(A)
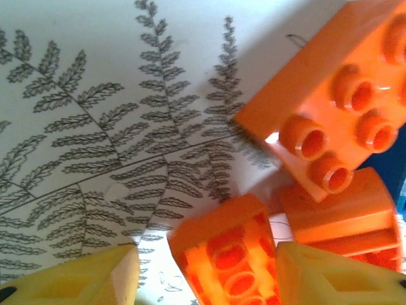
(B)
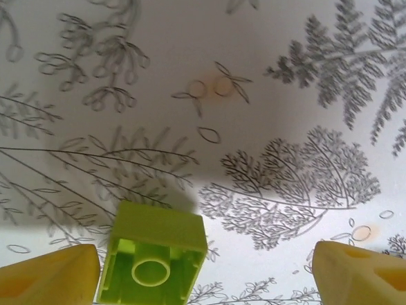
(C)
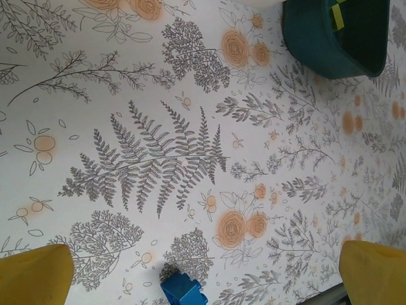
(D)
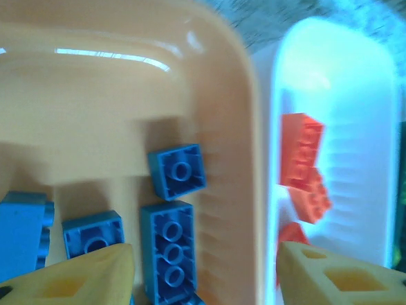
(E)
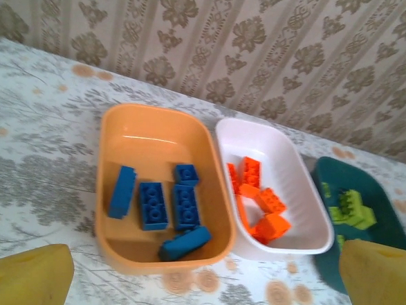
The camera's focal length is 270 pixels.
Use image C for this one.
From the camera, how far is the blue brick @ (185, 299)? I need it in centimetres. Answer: 21.3 cm
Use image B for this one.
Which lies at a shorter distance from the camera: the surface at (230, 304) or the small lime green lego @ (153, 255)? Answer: The small lime green lego @ (153, 255)
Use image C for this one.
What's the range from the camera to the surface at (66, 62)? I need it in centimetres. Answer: 19.4 cm
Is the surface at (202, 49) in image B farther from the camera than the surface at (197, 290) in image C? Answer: No
